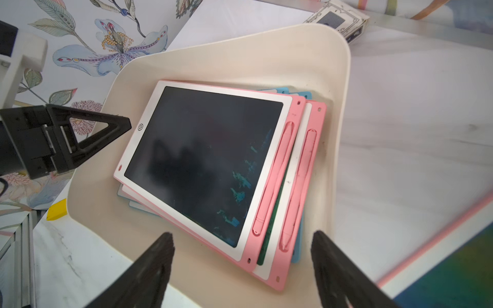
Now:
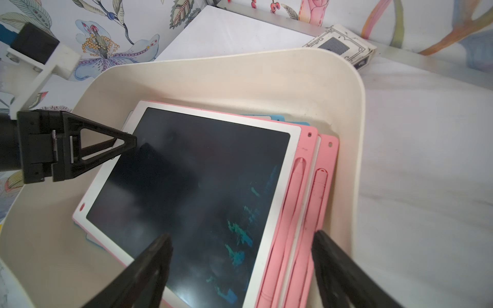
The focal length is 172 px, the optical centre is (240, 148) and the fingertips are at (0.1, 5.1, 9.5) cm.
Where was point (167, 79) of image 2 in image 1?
[181, 65]
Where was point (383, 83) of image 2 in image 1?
[376, 49]
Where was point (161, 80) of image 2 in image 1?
[175, 67]
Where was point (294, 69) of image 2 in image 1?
[295, 45]
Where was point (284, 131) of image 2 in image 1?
[279, 100]
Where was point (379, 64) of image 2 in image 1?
[373, 32]
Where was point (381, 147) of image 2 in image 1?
[372, 105]
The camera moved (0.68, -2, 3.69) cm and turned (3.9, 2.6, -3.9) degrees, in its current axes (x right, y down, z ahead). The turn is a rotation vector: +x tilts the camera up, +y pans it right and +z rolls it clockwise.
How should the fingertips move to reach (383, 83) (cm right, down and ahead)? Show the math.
Match in image 1: (376, 49)
Lens distortion: small
With the camera's turn undone = (376, 49) rotated by (-3.9, -2.6, 3.9) degrees = (365, 75)
Parallax in x = 365 - 383 = -18 px
Pixels from centre = 365 - 240 = 125 px
Depth = (focal length * move right - pixels from centre * move ahead) / parallax = (172 * 0.68 - 125 * 3.69) / (-18) = (116.96 - 461.25) / (-18) = -344.29 / (-18) = 19.1 cm
Right of the camera ≈ 15.9 cm
Down from the camera ≈ -6.7 cm
From the fingertips = (right, down, depth) - fingertips = (15.9, -6.7, 19.1) - (0.1, 5.1, 9.5) = (15.8, -11.8, 9.6) cm
Between the fingers? no
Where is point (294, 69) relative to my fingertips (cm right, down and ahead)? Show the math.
Match in image 1: (295, 45)
Lens distortion: small
With the camera's turn undone = (295, 45) rotated by (-3.9, -2.6, 3.9) degrees = (291, 65)
Parallax in y = 65 - 69 = -4 px, too small to triangulate
Depth ≈ 16.4 cm
Right of the camera ≈ 5.1 cm
Down from the camera ≈ -6.9 cm
From the fingertips = (right, down, depth) - fingertips = (5.1, -6.9, 16.4) - (0.1, 5.1, 9.5) = (5.0, -12.0, 6.9) cm
Between the fingers? no
